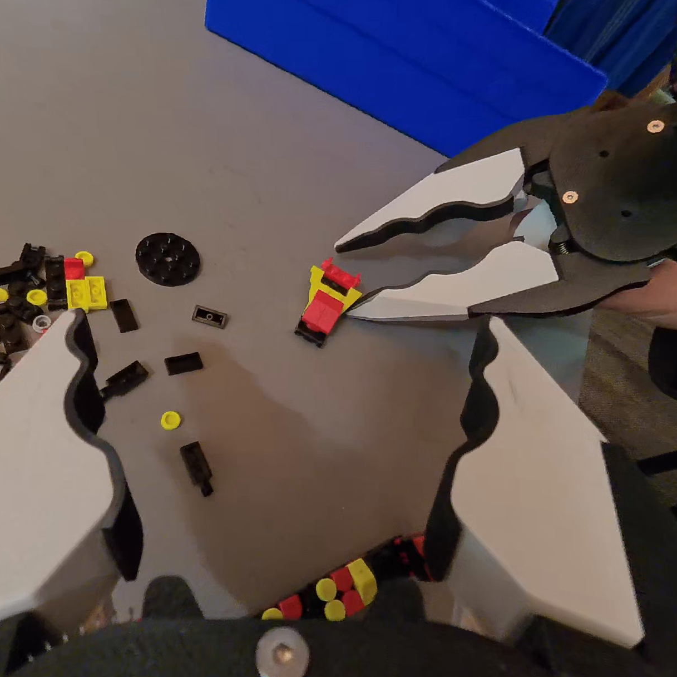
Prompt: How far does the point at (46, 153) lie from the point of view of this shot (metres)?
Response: 0.222 m

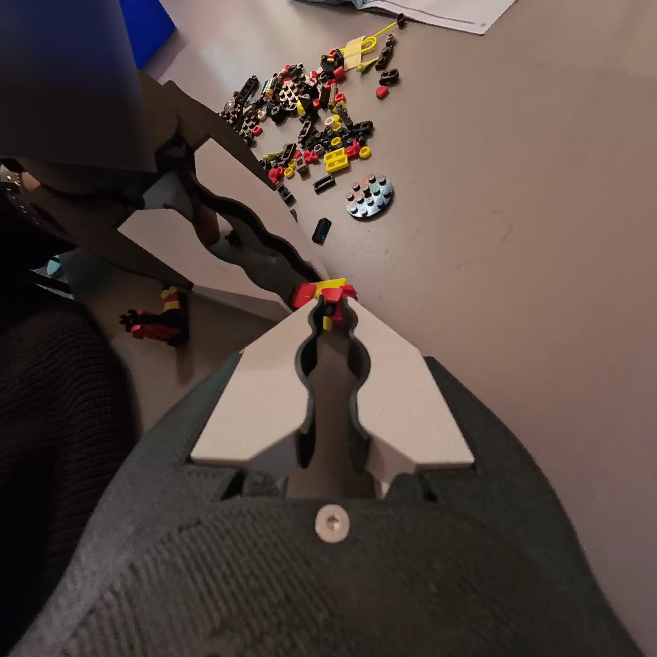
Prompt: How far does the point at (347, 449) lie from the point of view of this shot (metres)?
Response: 0.149 m

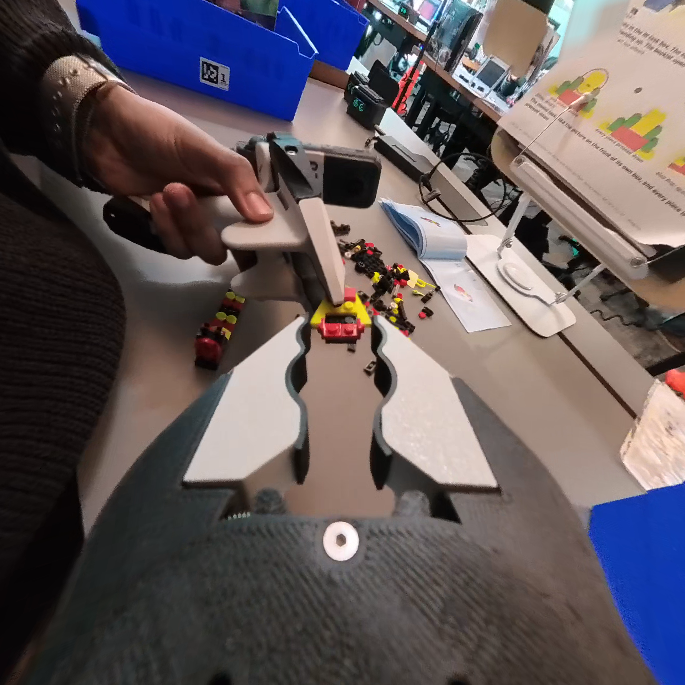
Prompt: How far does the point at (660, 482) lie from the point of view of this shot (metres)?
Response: 0.345 m

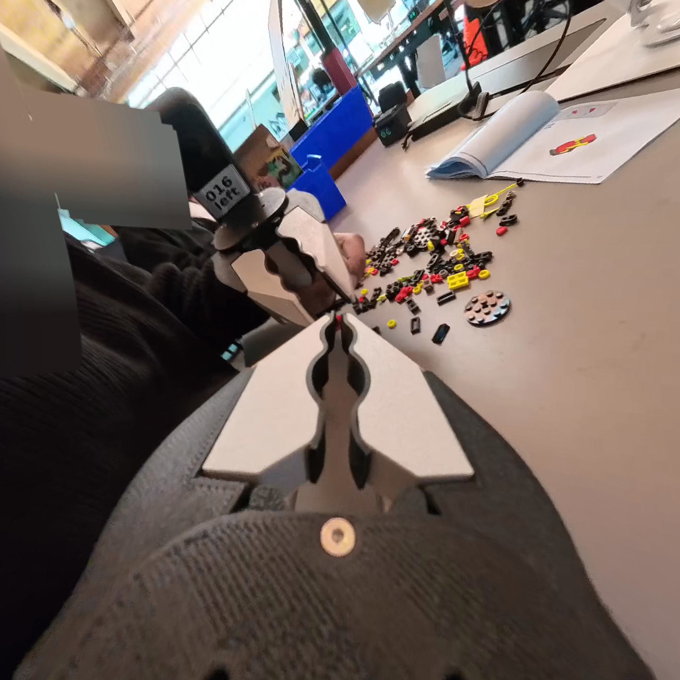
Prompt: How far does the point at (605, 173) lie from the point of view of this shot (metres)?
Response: 0.223 m

